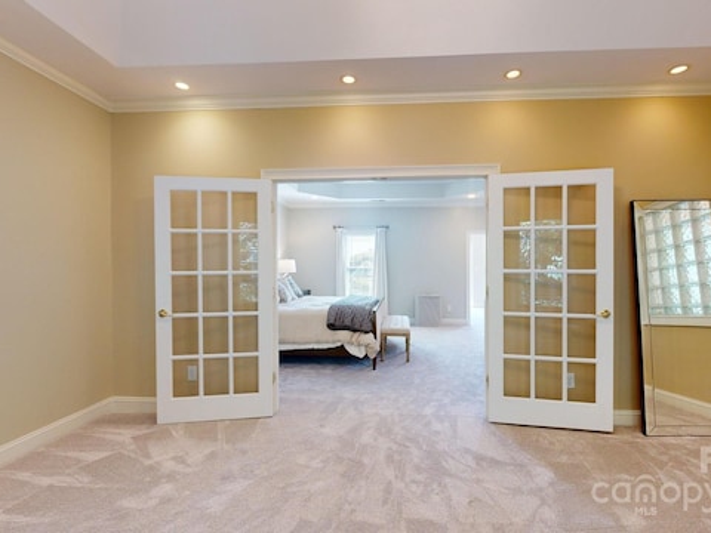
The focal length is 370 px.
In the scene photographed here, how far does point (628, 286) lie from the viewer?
2.83 meters

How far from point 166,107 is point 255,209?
3.87 feet

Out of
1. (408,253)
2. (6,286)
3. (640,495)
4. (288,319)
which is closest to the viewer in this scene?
(640,495)

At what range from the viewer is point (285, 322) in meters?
4.77

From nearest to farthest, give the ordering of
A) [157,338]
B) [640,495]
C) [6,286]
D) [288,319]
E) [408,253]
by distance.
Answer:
[640,495] → [6,286] → [157,338] → [288,319] → [408,253]

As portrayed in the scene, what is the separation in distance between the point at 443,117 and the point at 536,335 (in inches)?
76.4

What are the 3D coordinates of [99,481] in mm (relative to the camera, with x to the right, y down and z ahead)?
(-1518, 1288, 2321)

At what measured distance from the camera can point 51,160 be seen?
9.41 ft

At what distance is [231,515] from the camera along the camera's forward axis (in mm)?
1953

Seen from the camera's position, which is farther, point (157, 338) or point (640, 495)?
point (157, 338)

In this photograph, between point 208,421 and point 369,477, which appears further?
point 208,421

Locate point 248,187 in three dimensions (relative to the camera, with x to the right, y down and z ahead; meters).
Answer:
(-0.88, -0.66, 3.14)

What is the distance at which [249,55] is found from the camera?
264 cm

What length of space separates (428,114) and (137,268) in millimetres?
2839

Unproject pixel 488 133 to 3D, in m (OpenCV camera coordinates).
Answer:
(1.10, -1.09, 2.98)

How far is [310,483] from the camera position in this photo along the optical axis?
2.21 meters

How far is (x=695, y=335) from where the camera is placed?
274cm

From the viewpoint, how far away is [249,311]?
10.5 ft

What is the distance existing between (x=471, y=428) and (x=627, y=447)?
1.06 m

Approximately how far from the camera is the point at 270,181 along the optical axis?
318cm

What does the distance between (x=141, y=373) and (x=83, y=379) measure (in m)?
0.40

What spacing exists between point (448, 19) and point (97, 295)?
3.48m

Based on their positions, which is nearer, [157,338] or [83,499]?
[83,499]
